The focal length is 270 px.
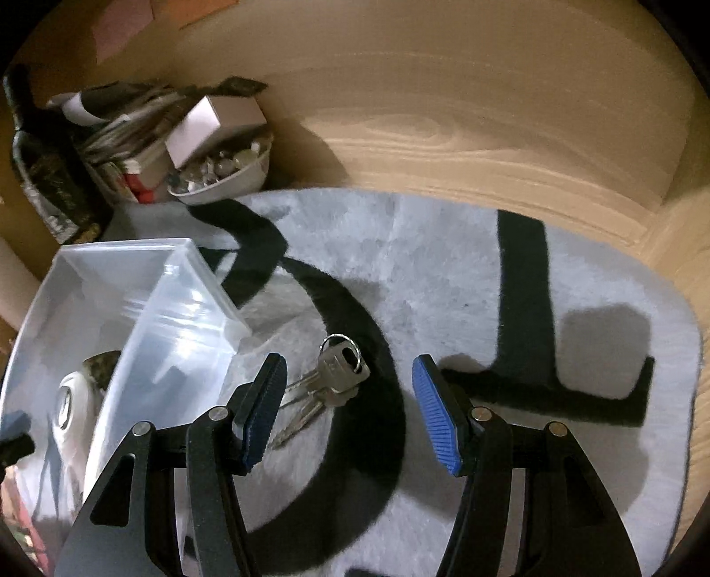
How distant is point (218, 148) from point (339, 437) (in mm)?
243

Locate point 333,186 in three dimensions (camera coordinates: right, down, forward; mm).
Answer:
(-15, -112, 270)

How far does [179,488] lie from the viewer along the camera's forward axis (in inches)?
3.78

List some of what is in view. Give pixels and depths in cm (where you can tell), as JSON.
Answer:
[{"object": "ring", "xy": [359, 354]}, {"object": "wooden table", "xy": [488, 111], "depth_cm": 16.4}]

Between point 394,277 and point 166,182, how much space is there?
0.236 meters

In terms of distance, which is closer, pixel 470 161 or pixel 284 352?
pixel 284 352

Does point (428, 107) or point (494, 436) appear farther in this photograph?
point (428, 107)

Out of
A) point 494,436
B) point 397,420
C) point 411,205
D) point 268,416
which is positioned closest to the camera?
point 494,436

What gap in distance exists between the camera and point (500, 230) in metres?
0.174

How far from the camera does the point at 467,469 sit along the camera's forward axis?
0.061 m

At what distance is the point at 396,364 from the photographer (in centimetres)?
13.5

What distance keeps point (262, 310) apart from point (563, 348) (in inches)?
7.26

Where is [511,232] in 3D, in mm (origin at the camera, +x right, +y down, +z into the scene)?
(119, -45, 172)

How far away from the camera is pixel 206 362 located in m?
0.141

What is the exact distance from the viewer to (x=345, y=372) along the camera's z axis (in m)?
0.130

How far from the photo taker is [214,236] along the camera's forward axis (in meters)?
0.202

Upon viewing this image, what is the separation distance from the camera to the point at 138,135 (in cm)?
15.7

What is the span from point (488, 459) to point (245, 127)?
10.76 inches
